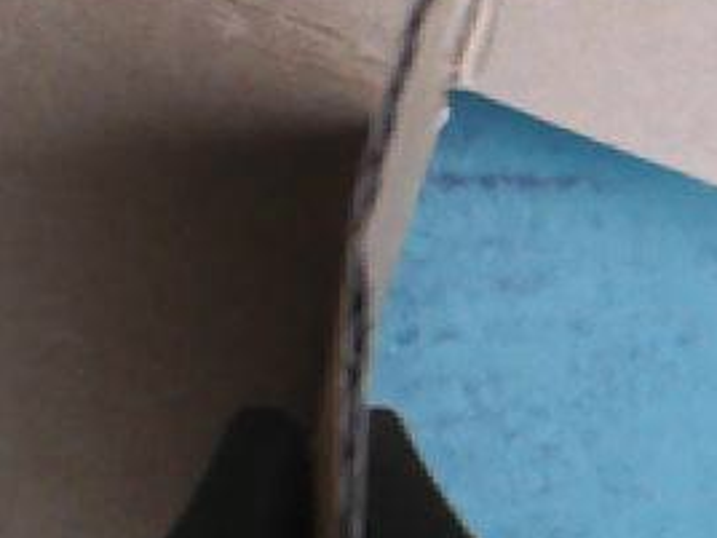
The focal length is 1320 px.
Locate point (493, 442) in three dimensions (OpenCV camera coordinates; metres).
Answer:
(0.023, 0.030, 0.235)

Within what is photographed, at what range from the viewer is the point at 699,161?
0.236 meters

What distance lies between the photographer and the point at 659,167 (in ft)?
0.773

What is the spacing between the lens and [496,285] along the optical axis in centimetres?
23.0

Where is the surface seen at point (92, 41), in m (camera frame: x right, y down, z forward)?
(-0.041, -0.035, 0.201)

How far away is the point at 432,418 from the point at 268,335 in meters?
0.034

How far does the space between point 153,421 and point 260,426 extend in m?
0.103

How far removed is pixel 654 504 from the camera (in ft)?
0.811

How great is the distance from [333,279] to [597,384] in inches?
2.14

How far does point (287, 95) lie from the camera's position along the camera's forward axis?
0.211 m

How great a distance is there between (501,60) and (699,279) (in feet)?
0.185

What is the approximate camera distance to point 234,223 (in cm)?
21.3

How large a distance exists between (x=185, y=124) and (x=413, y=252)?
0.148 feet

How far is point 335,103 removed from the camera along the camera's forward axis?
0.214 meters

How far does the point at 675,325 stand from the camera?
0.243 metres

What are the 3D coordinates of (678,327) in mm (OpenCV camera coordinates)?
(57, 10, 243)

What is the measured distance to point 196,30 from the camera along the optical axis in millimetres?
206

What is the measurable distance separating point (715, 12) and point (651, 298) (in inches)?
2.04
